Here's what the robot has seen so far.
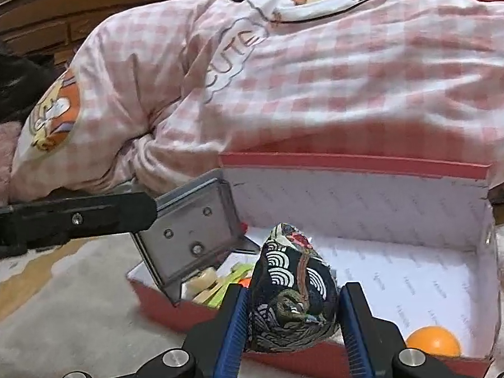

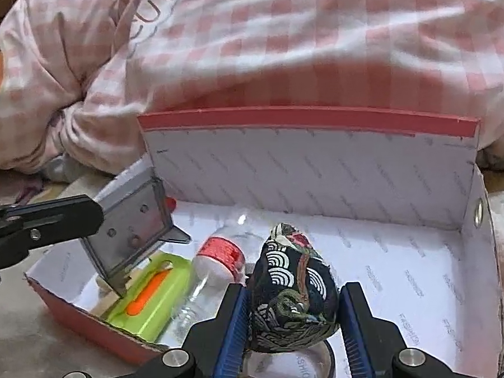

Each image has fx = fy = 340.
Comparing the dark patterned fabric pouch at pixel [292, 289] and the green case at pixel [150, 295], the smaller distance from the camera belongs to the dark patterned fabric pouch.
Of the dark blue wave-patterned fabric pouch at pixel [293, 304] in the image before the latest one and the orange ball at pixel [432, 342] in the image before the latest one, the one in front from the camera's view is the dark blue wave-patterned fabric pouch.
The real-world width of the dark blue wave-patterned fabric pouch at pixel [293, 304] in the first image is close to 0.030 m.
